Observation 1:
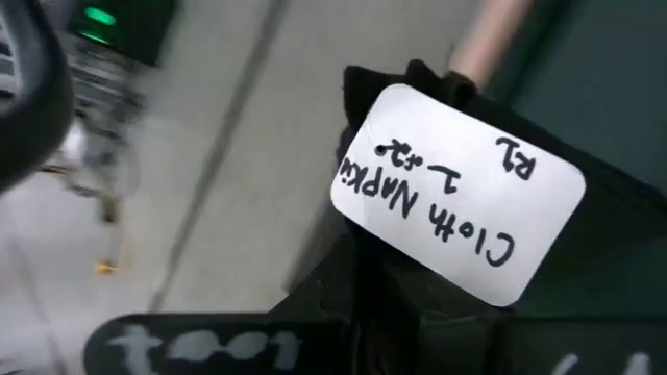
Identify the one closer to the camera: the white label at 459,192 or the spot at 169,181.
the white label at 459,192

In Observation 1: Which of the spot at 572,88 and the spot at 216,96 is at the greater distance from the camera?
the spot at 216,96

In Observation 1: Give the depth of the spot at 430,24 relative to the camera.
1.20 meters

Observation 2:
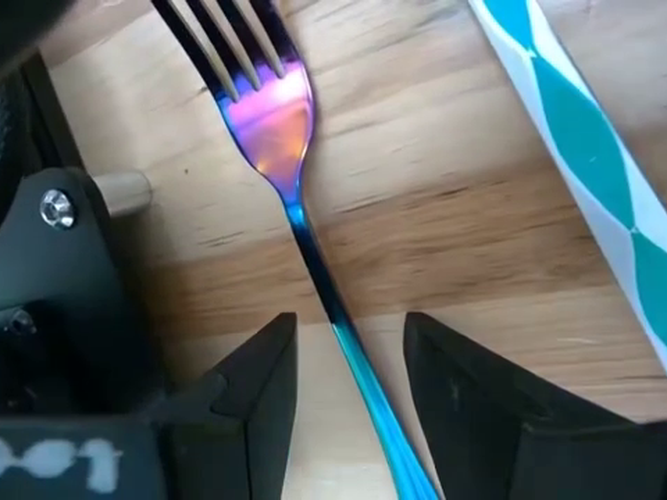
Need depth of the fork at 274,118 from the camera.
0.10 meters

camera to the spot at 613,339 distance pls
0.09 meters

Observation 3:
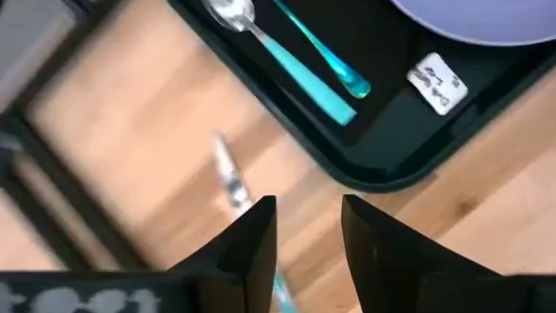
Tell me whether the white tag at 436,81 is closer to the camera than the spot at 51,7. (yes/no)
yes

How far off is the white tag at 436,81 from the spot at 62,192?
0.42 meters

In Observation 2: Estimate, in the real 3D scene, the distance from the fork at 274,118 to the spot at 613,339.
0.09 meters

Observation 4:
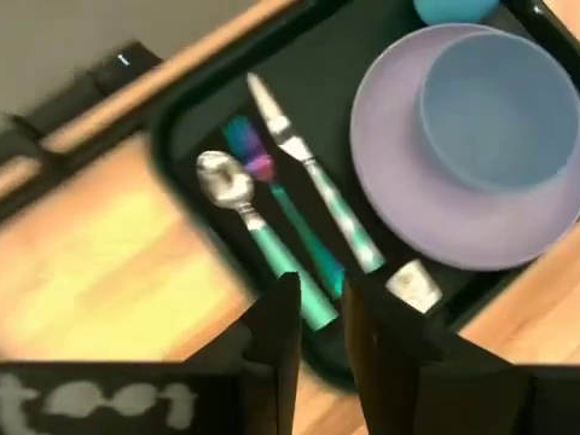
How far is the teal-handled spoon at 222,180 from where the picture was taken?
0.39 meters

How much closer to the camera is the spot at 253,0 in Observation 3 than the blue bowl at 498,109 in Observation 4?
0.07 meters

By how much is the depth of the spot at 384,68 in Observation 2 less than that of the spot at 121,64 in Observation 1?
2.33 meters

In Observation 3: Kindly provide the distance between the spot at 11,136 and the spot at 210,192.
0.25 meters

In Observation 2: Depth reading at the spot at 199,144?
0.11 meters

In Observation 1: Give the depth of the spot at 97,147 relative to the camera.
2.63 meters

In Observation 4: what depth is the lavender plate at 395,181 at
0.41 meters

